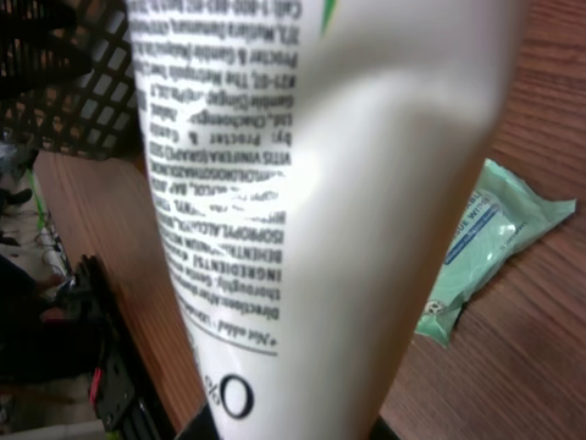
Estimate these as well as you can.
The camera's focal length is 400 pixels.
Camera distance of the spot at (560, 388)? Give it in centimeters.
22.9 cm
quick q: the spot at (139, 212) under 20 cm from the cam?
No
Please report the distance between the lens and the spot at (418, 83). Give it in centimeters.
4.9 cm
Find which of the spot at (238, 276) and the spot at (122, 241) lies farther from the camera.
The spot at (122, 241)
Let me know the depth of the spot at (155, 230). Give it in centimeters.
51.0 cm
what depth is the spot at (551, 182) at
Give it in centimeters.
25.4 cm
